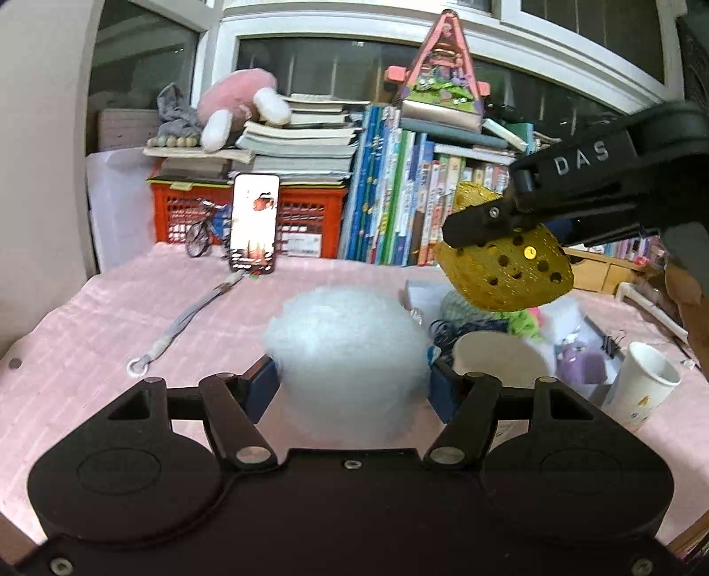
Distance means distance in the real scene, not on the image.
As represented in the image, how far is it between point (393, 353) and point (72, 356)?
0.352 meters

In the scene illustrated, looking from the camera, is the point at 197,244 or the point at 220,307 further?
the point at 197,244

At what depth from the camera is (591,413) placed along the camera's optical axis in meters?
0.064

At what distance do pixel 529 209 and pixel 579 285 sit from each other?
0.670 metres

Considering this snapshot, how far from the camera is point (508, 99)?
2.426 ft

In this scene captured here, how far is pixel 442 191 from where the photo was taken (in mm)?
602

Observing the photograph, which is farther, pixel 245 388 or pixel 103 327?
pixel 103 327

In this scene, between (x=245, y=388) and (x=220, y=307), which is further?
(x=220, y=307)

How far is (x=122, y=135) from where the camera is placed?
0.437 meters

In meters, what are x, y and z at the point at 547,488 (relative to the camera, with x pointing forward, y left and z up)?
(0.043, -0.035, -0.038)

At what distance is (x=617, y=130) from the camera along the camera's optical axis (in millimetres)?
67

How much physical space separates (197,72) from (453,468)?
2.851 feet

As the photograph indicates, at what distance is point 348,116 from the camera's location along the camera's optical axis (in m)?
0.535

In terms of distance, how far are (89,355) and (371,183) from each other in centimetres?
50.5

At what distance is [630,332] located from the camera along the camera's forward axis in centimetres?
44.4

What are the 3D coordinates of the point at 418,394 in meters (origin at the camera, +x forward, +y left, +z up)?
(0.125, -0.026, -0.046)

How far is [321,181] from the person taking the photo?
52.4cm
